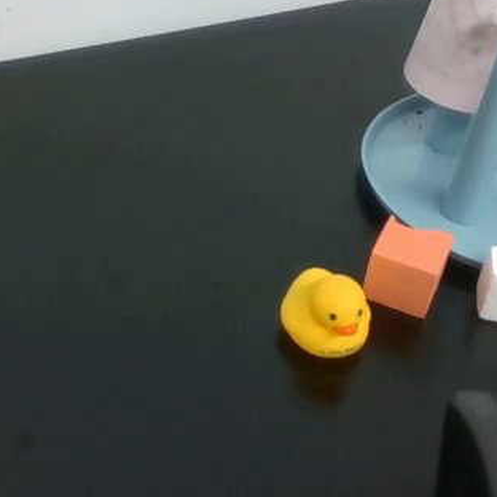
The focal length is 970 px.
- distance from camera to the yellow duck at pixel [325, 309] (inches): 20.0
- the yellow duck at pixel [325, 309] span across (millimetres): 47
